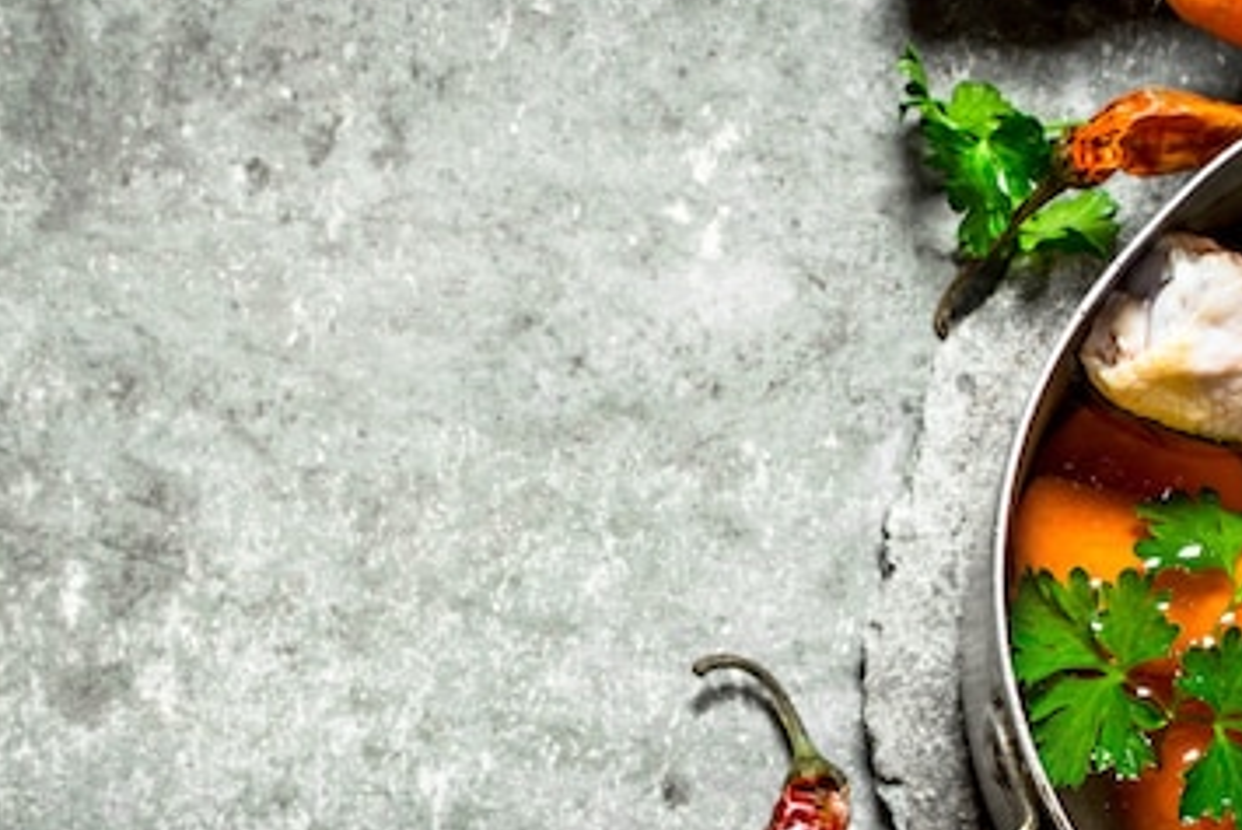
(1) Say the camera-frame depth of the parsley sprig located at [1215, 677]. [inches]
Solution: 21.7 inches
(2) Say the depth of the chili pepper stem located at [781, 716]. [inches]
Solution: 24.7 inches
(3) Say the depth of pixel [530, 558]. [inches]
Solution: 25.0 inches
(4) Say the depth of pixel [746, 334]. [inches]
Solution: 25.1 inches
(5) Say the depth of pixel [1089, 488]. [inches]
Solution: 23.0 inches
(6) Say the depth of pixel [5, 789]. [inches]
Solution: 24.9 inches
